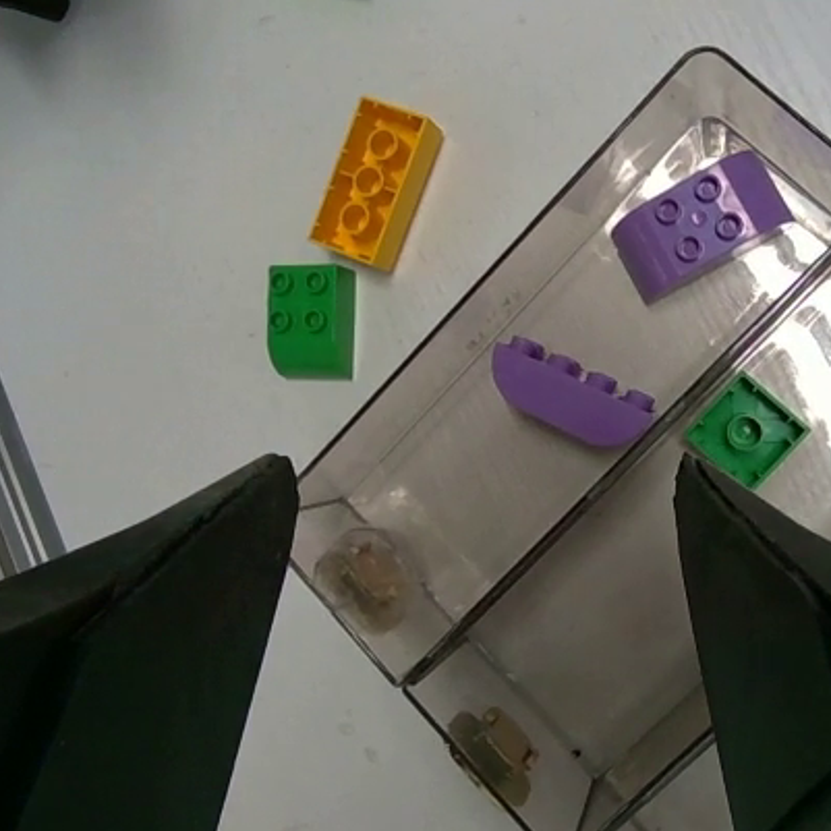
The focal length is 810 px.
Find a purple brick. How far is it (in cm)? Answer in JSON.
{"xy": [722, 208], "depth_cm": 29.6}
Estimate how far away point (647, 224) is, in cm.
30.3
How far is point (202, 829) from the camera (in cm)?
10.9
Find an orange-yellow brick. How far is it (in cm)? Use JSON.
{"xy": [386, 158], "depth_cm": 32.9}
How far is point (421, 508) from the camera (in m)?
0.344
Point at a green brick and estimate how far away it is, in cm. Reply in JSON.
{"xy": [313, 297], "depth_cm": 33.8}
